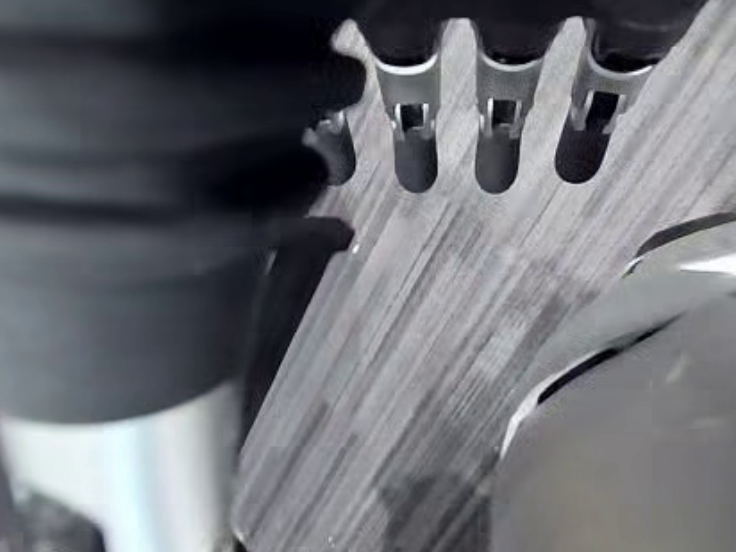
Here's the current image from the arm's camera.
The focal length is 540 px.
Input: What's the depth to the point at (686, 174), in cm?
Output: 61.4 cm, roughly.
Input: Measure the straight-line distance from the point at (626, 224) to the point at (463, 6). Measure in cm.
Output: Close to 68.1 cm.
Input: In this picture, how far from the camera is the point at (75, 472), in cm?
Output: The point at (75, 472) sits about 8.7 cm away.
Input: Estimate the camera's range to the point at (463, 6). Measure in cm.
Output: That's 7.3 cm.
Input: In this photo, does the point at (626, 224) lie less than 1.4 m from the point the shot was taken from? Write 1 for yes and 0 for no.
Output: 1
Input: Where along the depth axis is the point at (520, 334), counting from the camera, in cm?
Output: Maybe 80.8 cm.
